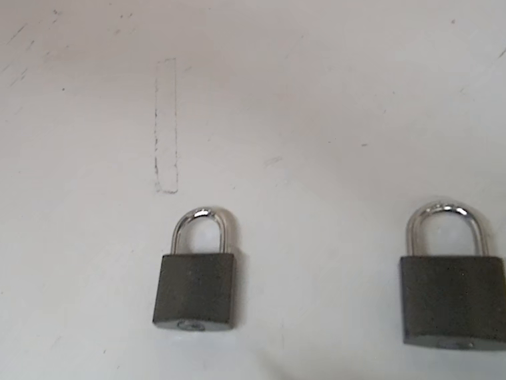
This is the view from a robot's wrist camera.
- Suppose you stand behind the camera facing the same way. Which shoulder, right or left, is the padlock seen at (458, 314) closer to?
- Right
- Is the padlock farther from the right or left edge of the photo?
- Left
